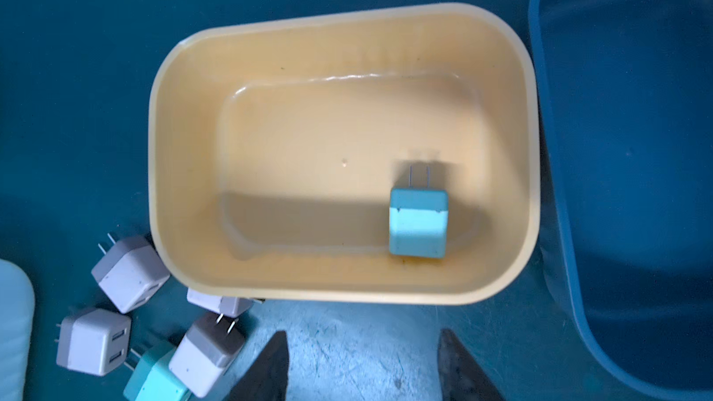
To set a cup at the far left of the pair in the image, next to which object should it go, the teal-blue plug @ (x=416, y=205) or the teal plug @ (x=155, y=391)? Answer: the teal plug
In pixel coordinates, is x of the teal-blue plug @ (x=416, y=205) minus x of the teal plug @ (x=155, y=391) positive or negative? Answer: positive
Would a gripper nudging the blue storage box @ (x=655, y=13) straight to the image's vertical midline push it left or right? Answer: left
